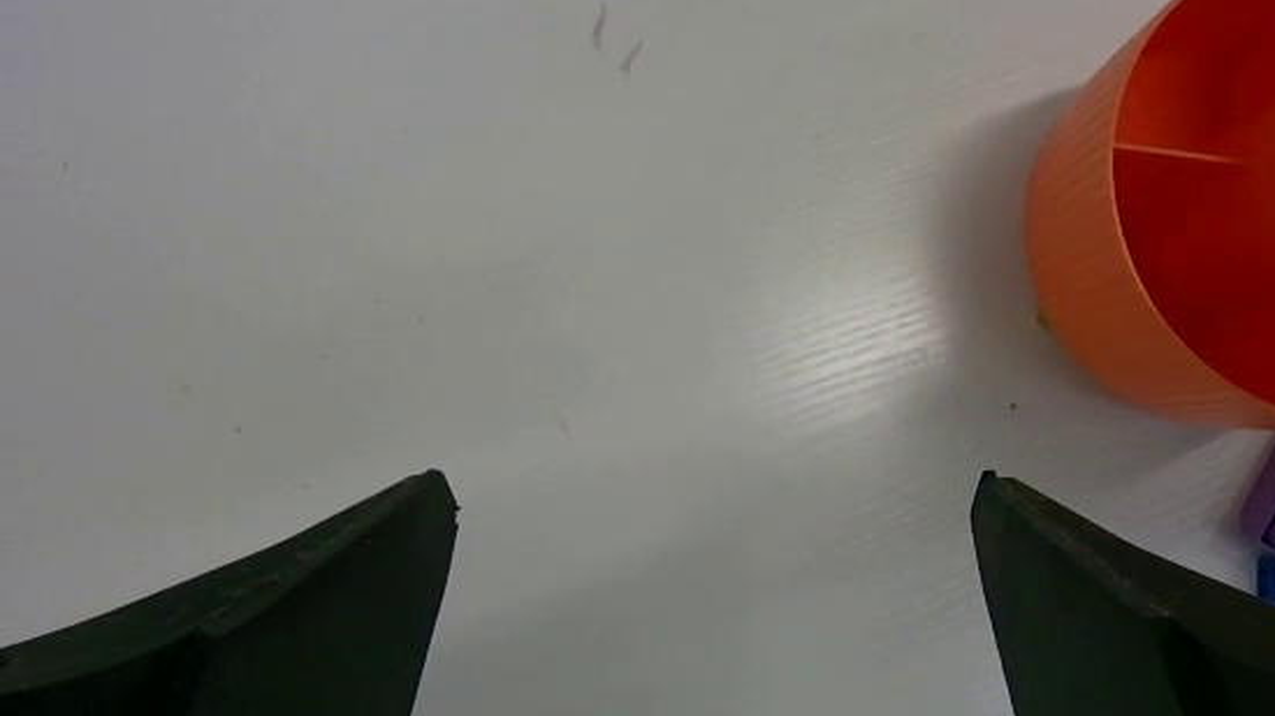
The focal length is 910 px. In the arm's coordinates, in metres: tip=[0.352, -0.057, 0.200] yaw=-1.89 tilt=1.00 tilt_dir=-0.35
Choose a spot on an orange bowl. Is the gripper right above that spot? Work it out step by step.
Orange bowl: pixel (1111, 281)
Going straight down, the gripper lands at: (707, 503)
Gap right in the image ~ 0.125 m
Gap up in the image ~ 0.065 m
Image right, in the arm's axes = (cos(yaw), sin(yaw)) = (cos(-1.89), sin(-1.89)) = (-0.314, -0.949)
Image up, in the arm's axes = (-sin(yaw), cos(yaw)) = (0.949, -0.314)
Move = gap right * image right + gap up * image up = 0.125 * (-0.314, -0.949) + 0.065 * (0.949, -0.314) = (0.022, -0.139) m
Goal = tip + move = (0.352, -0.057) + (0.022, -0.139) = (0.374, -0.196) m
Length of the move = sqrt(0.022**2 + (-0.139)**2) = 0.141 m
Lined up (within 0.02 m)? 0.141 >= 0.02, so no
